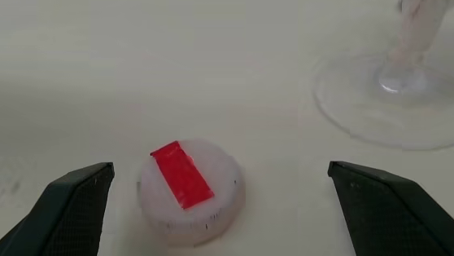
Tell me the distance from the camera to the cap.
108 millimeters
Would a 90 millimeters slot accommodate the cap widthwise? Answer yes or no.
yes
